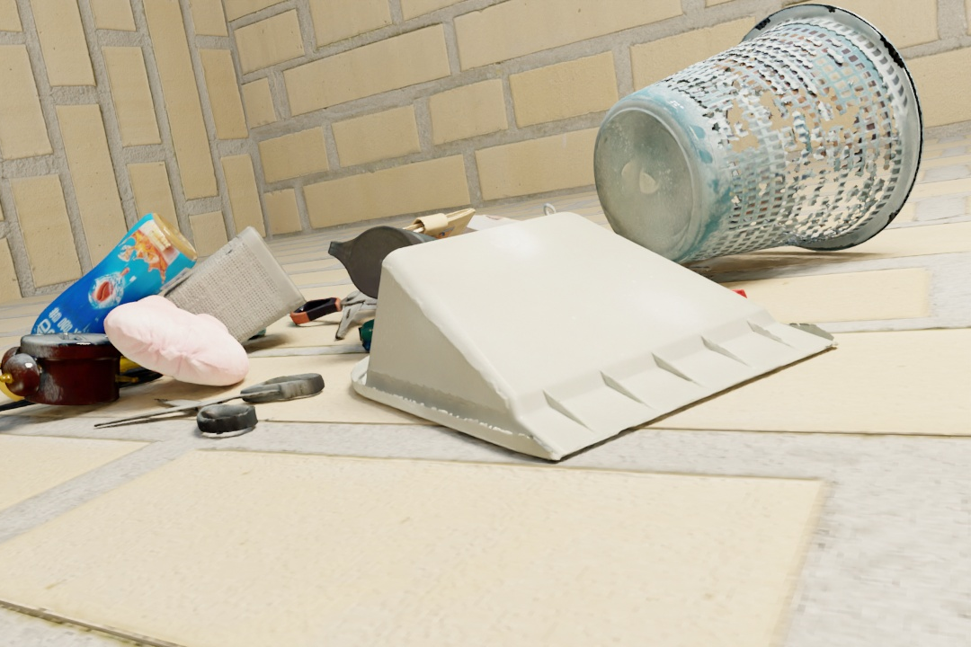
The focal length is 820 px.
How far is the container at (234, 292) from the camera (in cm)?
82.4
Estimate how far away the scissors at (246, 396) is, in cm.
59.1
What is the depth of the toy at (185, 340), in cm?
69.9
